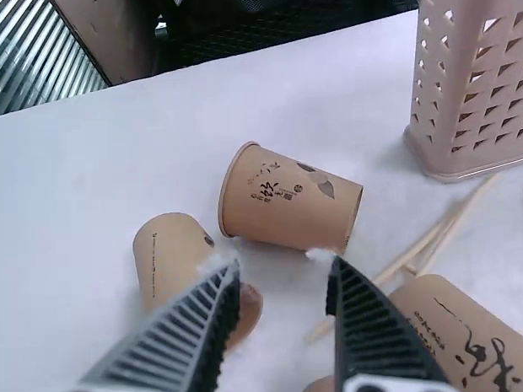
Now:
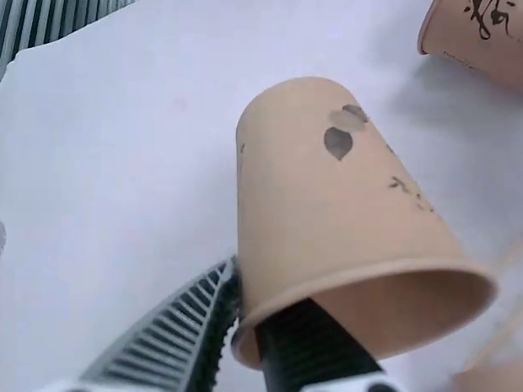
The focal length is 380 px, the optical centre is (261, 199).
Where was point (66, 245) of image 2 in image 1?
out of view
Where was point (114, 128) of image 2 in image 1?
[14, 196]
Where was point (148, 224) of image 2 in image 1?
[21, 286]
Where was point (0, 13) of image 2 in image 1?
out of view
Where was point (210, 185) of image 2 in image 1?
[97, 247]
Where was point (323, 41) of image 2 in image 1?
[219, 137]
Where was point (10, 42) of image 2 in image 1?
out of view
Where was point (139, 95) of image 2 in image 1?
[48, 169]
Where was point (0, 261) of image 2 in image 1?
out of view
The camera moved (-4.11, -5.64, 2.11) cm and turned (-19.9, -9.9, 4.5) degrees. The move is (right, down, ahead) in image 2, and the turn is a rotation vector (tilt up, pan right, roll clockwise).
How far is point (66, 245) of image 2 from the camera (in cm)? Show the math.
Match in image 1: out of view, so can't triangulate
Depth by eye ~ 37.8 cm
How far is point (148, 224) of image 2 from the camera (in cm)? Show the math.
Match in image 1: (21, 286)
Lens distortion: small
Without the rotation = (21, 286) rotated by (19.9, 9.9, -4.5) degrees = (111, 165)
Disparity in y = 165 - 224 = -59 px
Pixels from centre = 165 - 199 = -34 px
Depth = (focal length * move down - pixels from centre * move ahead) / disparity = (380 * (-5.64) - (-34) * 2.11) / (-59) = (-2143.2 - (-71.74)) / (-59) = -2071.46 / (-59) = 35.1 cm
